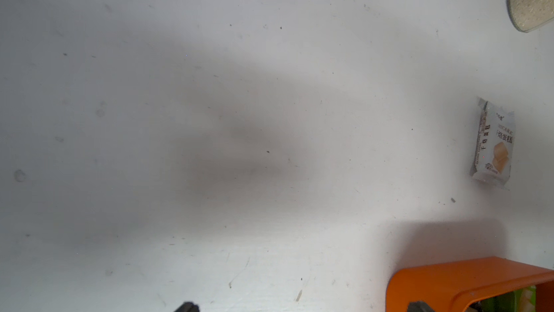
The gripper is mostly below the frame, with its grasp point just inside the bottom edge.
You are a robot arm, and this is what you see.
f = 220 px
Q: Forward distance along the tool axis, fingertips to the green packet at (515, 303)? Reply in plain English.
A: About 8.4 centimeters.
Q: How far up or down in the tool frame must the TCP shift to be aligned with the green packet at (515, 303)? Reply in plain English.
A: It's 11.0 centimeters down in the gripper's frame.
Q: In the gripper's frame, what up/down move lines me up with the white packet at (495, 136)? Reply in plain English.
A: The gripper should go 2.1 centimeters up.
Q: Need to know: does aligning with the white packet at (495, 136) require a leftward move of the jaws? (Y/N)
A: N.
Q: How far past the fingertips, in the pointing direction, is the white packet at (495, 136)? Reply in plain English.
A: About 17.9 centimeters, forward only.
